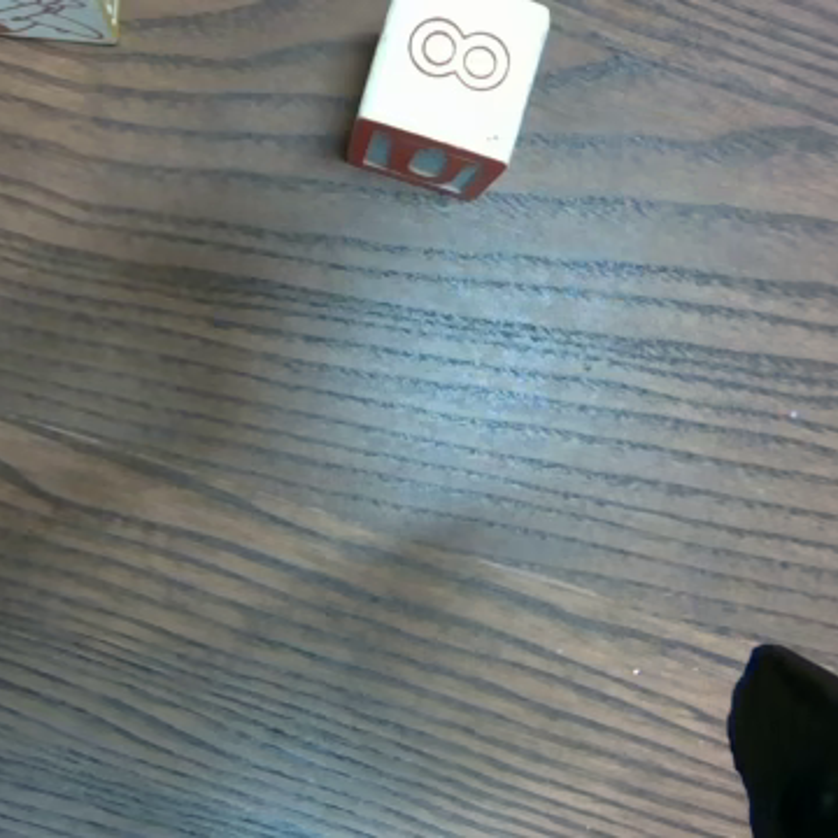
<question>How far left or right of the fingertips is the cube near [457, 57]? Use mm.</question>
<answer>24 mm to the right</answer>
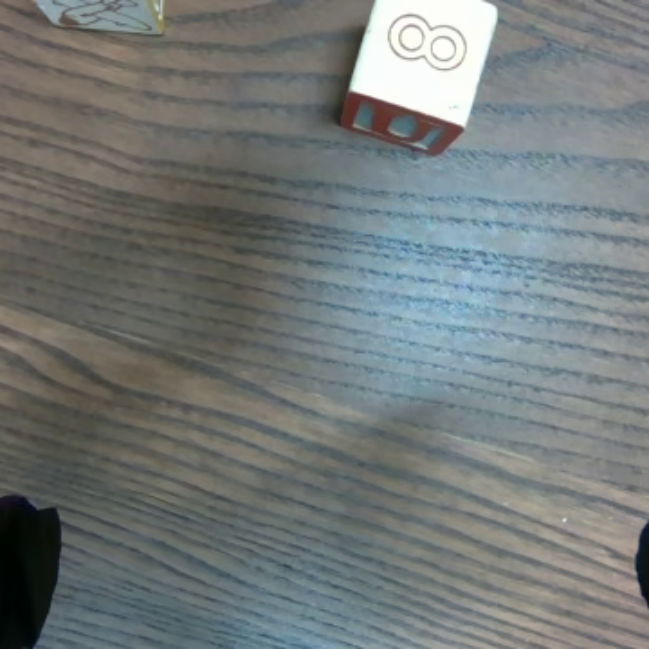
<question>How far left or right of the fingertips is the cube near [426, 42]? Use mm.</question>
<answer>25 mm to the right</answer>
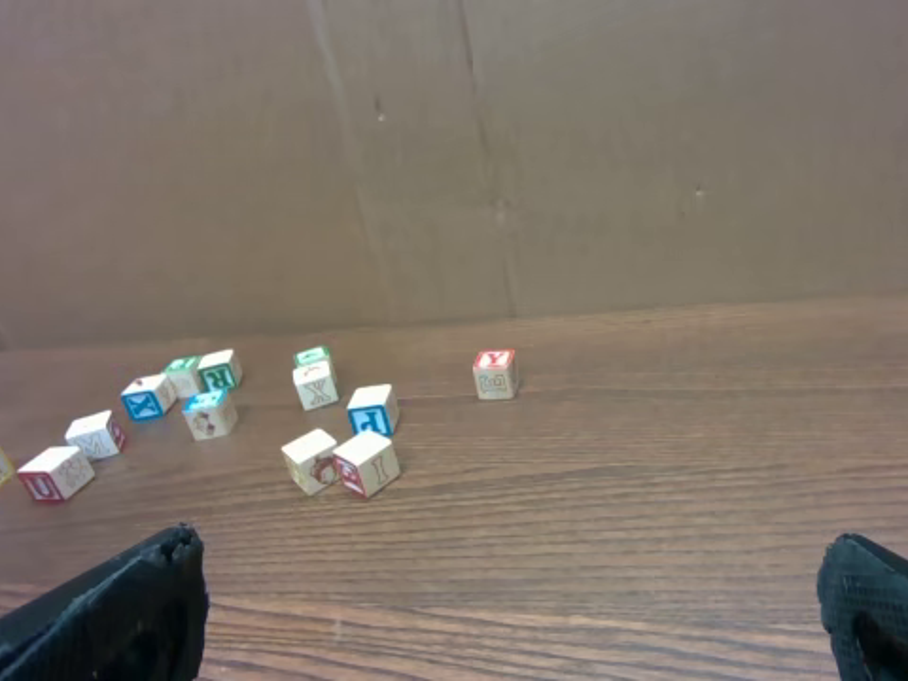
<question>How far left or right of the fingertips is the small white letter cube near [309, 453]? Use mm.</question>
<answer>154 mm to the left</answer>
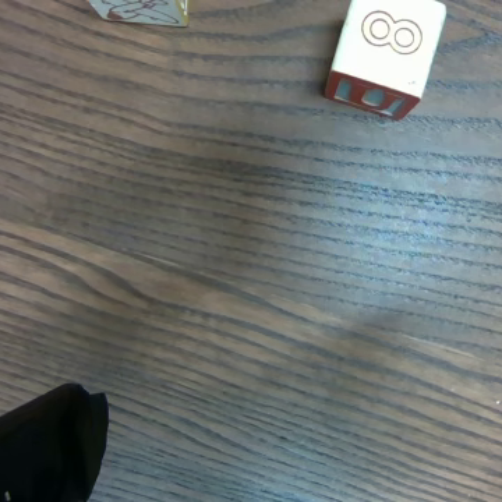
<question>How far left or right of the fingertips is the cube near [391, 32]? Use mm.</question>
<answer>24 mm to the right</answer>
